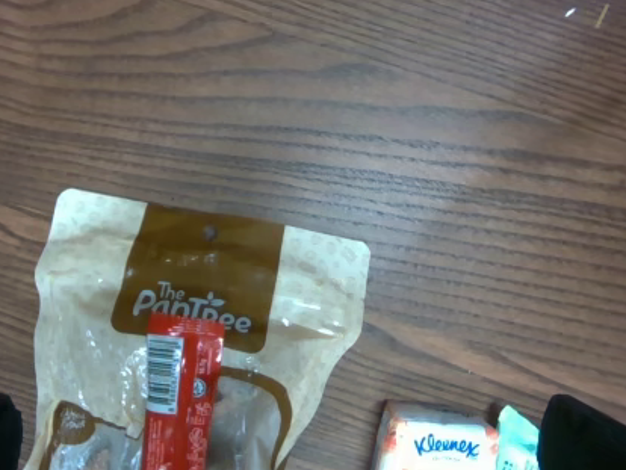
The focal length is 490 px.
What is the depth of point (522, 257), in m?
0.249
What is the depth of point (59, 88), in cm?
24.1
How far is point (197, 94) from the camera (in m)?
0.243
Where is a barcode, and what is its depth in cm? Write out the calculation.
Pixel: (162, 345)
Endpoints: (164, 336), (164, 413)
Size in pixels = 413 - 336 = 77 px
Actual size ≈ 3.3 cm
Distance from the camera = focal length · actual size / size in pixels = 490 · 3.3 / 77 = 21.0 cm
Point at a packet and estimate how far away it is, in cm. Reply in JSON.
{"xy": [434, 457], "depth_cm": 22.3}
